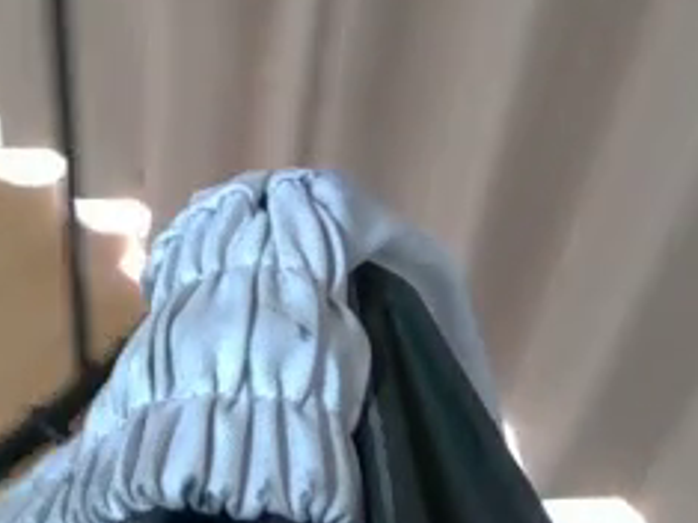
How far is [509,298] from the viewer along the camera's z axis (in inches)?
41.34

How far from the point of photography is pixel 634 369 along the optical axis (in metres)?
1.05

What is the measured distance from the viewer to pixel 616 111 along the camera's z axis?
0.88 metres

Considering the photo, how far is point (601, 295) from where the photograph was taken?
1.01 metres

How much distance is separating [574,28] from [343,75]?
0.765 feet

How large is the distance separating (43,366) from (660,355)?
711 mm

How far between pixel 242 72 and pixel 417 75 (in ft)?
0.67

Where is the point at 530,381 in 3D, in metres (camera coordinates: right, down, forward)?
(0.204, 0.140, 1.136)

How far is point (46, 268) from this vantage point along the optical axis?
1.28 m

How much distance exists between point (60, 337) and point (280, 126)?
404 millimetres

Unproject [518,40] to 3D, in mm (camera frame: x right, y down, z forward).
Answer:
(144, -191, 877)

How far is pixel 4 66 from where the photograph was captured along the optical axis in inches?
49.77

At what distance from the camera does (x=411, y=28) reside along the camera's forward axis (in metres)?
0.92

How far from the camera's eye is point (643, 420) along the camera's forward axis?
1.08 metres

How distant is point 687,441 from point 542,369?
0.17 m

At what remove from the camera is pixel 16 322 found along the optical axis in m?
1.21

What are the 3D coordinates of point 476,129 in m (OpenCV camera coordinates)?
(0.118, -0.125, 0.956)
